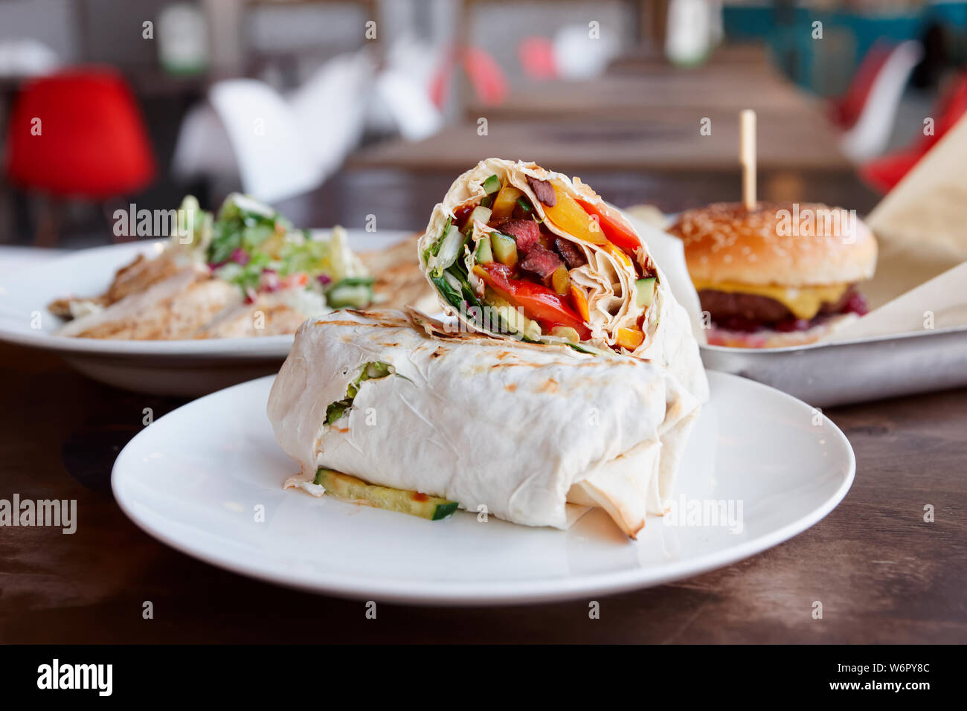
Is the grilled lavash wrap at pixel [483, 418] nearer than 290 mm to the camera or not?
(A) Yes (B) No
-> B
Guess how far the melted cheese slice at pixel [783, 295] is from the lens.
(A) 1337 mm (B) 768 mm
-> B
I'm wondering how far the melted cheese slice at pixel [783, 295] is from the grilled lavash wrap at pixel [483, 418].
(A) 312 mm (B) 648 mm
-> A
Determine the distance from the burger patty at pixel [758, 306] to the cucumber slice at pixel [384, 496].
(A) 667 mm (B) 2799 mm (C) 1367 mm (D) 326 mm
-> D
Quick check: how far is the sesame seed bun at pixel [776, 245] from the white round plate at pixel [471, 557]?
(A) 549 mm (B) 351 mm
-> B
